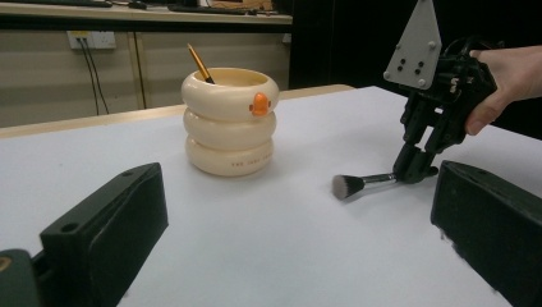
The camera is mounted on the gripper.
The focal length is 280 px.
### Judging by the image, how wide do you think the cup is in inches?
Roughly 4 inches.

